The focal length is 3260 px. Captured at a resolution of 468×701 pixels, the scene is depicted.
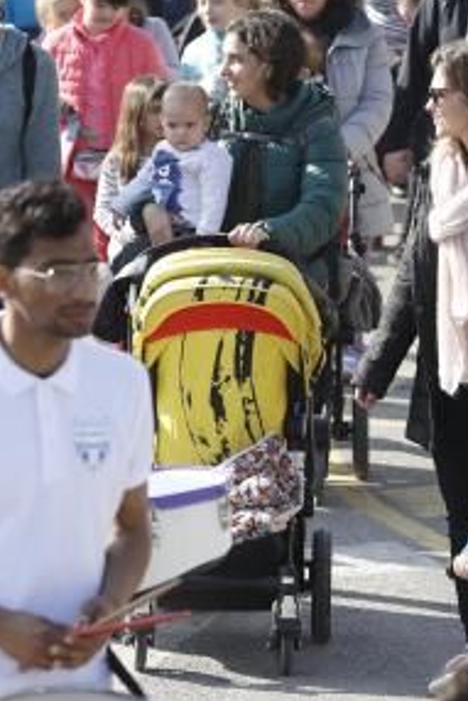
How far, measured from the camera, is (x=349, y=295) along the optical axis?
10313 mm

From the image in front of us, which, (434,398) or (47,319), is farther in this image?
(434,398)

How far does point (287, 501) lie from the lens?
29.9ft

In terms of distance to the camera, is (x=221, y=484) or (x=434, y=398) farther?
(x=434, y=398)

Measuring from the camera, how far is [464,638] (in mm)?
9413

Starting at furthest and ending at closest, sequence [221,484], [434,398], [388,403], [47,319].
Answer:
[388,403] → [434,398] → [221,484] → [47,319]

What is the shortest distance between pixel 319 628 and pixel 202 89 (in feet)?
6.31

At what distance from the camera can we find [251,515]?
9.01 meters

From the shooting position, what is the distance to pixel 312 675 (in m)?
9.17

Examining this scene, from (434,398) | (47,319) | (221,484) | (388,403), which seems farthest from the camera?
(388,403)

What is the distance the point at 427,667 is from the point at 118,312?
1.50 meters

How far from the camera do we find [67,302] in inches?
222

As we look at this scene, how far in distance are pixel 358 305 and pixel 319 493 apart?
0.66 meters

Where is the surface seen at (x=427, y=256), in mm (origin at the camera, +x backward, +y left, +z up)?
(-8991, -533, 260)

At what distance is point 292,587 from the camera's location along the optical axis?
362 inches

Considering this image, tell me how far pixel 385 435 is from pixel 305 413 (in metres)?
2.72

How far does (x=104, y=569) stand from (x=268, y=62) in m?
4.28

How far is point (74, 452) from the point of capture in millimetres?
5660

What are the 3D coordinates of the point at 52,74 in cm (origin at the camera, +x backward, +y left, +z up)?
(-1003, 56, 85)

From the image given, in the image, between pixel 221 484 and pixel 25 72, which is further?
pixel 25 72

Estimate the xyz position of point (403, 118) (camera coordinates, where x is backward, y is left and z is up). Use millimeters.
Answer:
(-11916, -619, 846)

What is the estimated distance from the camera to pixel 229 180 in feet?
32.9

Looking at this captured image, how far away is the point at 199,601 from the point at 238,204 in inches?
57.9
